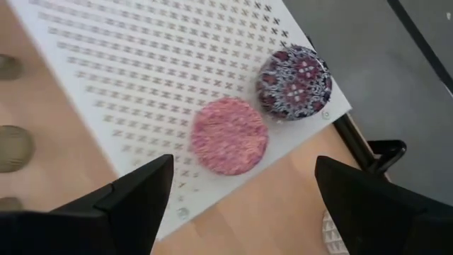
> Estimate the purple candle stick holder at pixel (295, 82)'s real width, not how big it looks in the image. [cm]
6.4 cm
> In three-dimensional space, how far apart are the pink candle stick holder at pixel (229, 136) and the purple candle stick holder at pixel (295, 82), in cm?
7.0 cm
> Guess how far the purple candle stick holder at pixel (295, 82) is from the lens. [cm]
18.8 cm
